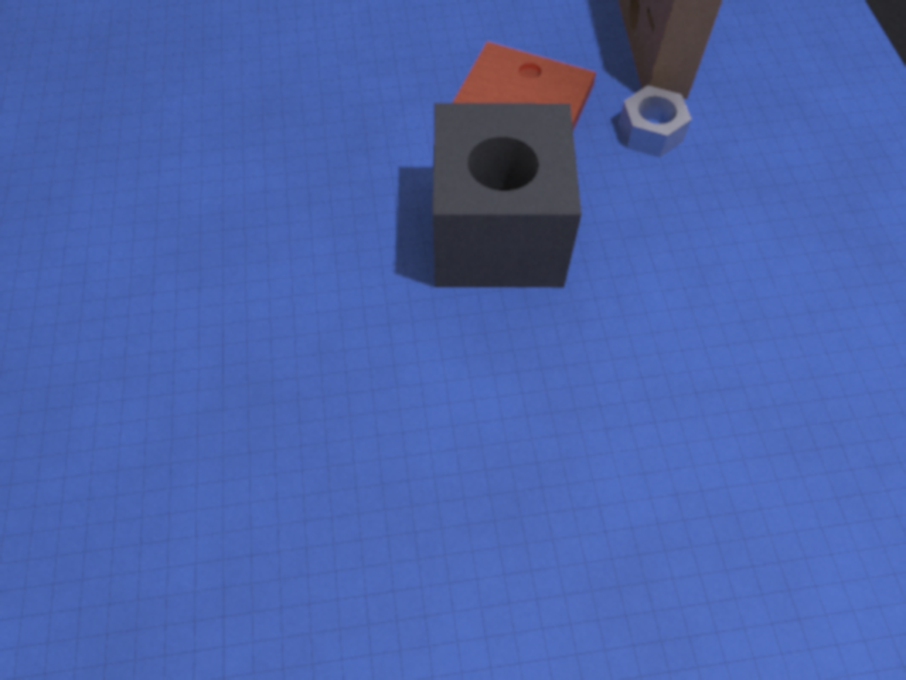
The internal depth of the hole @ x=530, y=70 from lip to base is 0.4 cm.
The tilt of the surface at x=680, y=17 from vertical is 0 degrees.
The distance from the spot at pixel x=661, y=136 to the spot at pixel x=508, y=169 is 9.6 cm.
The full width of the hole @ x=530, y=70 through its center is 1.3 cm.
